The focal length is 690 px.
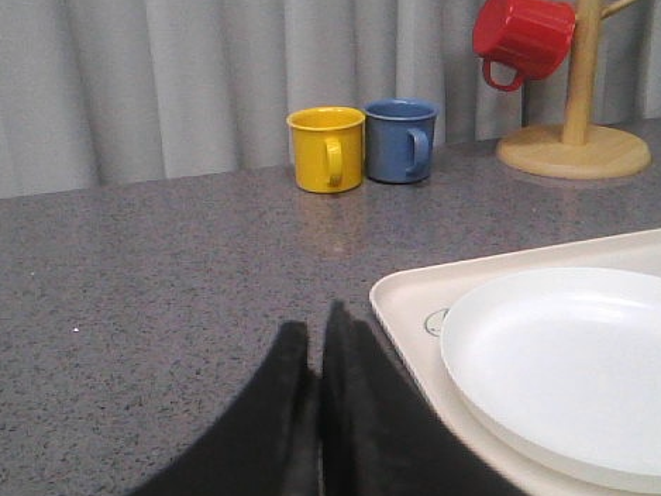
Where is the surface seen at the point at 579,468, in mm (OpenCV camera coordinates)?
(112, 98, 318)

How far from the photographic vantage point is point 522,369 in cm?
40.2

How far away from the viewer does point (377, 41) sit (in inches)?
28.93

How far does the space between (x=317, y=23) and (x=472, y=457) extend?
2.190 feet

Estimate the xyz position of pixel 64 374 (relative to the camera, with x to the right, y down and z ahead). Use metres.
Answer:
(-0.161, 0.076, 0.424)

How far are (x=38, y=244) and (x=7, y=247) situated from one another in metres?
0.025

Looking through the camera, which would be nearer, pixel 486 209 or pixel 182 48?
pixel 486 209

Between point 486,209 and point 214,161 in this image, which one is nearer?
point 486,209

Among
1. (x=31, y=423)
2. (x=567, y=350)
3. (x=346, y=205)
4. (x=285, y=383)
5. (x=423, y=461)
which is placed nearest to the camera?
(x=423, y=461)

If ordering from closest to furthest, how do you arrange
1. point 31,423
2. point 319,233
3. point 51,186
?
point 31,423 < point 319,233 < point 51,186

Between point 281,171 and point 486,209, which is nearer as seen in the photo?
point 486,209

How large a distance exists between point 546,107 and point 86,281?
0.551 meters

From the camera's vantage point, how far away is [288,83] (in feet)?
2.378

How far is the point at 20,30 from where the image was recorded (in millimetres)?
634

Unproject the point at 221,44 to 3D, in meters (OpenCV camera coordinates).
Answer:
(-0.110, -0.206, 0.689)

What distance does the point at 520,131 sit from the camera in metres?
0.788

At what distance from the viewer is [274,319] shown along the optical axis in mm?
471

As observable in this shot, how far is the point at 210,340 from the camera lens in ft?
1.479

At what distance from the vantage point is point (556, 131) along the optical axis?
0.779 meters

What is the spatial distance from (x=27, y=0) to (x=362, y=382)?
0.647m

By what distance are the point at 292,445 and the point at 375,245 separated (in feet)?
1.604

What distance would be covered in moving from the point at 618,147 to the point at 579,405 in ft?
1.428

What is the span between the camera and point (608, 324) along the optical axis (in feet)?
1.444
